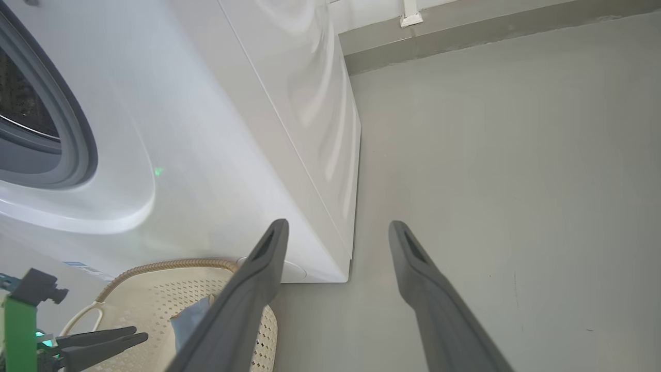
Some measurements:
Depth-wise, the spot at pixel (189, 183) or the spot at pixel (439, 219): which comes first?
[1] the spot at pixel (439, 219) [2] the spot at pixel (189, 183)
Answer: [2] the spot at pixel (189, 183)
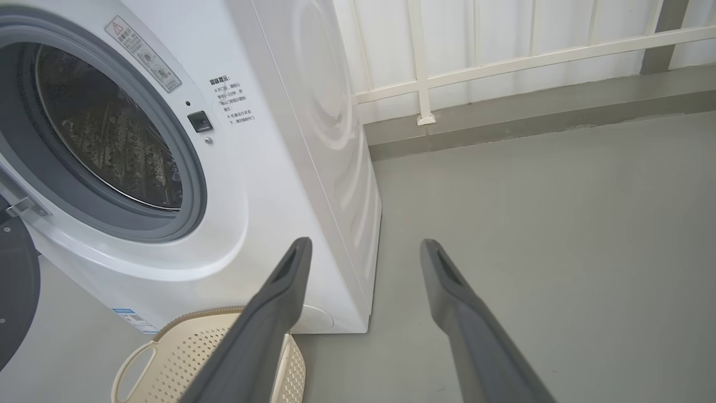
Depth-wise, the spot at pixel (588, 40) or the spot at pixel (213, 27): which comes first?
[1] the spot at pixel (588, 40) [2] the spot at pixel (213, 27)
Answer: [2] the spot at pixel (213, 27)
